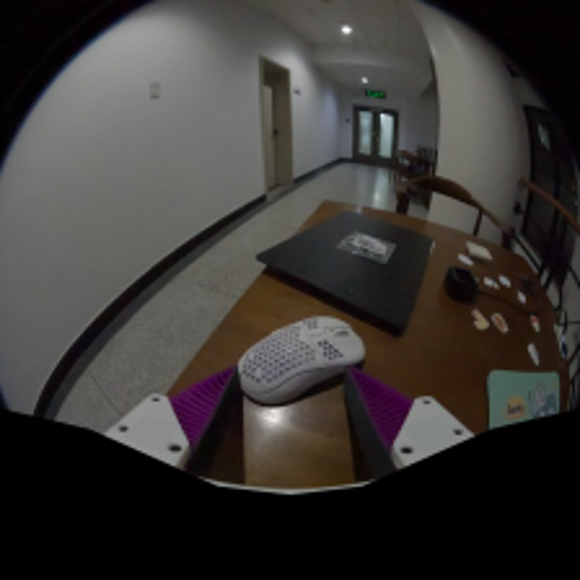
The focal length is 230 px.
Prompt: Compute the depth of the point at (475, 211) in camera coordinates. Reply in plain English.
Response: About 119.4 cm from the camera.

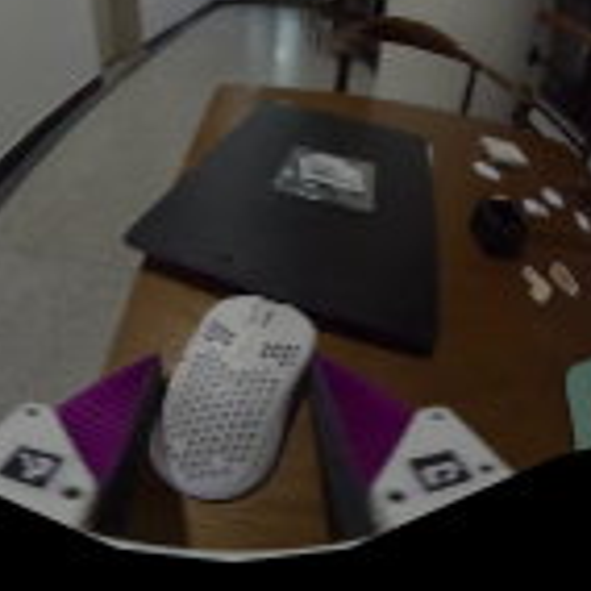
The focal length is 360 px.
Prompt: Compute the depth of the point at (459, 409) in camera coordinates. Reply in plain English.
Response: About 20.8 cm from the camera.

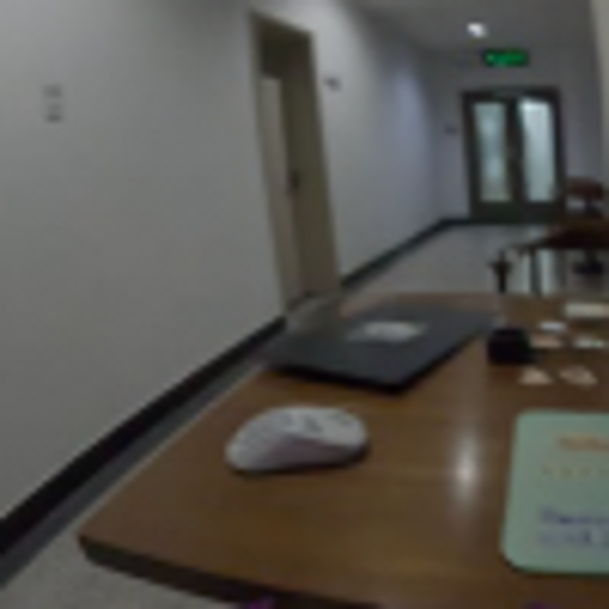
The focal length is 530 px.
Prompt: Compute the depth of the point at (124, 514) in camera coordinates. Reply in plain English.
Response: About 41.0 cm from the camera.

